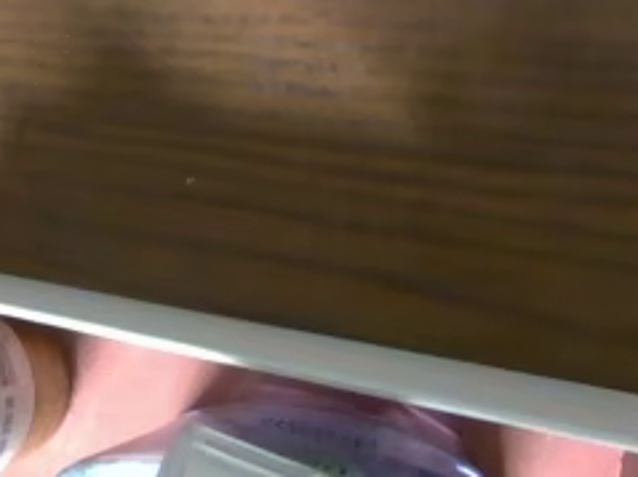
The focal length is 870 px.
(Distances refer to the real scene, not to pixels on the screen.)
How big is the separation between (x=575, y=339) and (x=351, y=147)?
2.80 inches

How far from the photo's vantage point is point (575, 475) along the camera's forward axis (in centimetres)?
22.2

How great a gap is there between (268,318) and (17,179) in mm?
84

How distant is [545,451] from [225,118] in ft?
0.379

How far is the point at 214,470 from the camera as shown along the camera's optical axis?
91 millimetres

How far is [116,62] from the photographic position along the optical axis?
0.242 m

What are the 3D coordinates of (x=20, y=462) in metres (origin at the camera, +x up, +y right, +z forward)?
(-0.065, -0.085, 0.237)

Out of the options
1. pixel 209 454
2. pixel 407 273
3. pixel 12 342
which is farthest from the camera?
pixel 407 273

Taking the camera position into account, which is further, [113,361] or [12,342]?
[113,361]

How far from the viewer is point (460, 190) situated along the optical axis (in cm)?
23.1

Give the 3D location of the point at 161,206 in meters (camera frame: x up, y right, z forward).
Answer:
(0.009, -0.044, 0.239)

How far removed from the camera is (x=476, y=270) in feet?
0.752

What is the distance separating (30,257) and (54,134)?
37 mm

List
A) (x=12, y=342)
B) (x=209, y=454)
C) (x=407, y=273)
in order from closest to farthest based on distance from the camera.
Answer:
(x=209, y=454)
(x=12, y=342)
(x=407, y=273)

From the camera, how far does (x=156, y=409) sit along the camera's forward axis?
0.235 metres

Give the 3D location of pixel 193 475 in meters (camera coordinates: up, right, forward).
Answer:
(-0.025, -0.013, 0.091)

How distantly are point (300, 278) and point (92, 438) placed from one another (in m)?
0.074

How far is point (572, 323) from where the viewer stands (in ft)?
0.742

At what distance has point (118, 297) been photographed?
238mm

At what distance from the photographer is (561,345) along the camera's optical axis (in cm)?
22.6

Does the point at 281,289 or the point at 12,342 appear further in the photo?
the point at 281,289

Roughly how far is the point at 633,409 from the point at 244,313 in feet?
0.305
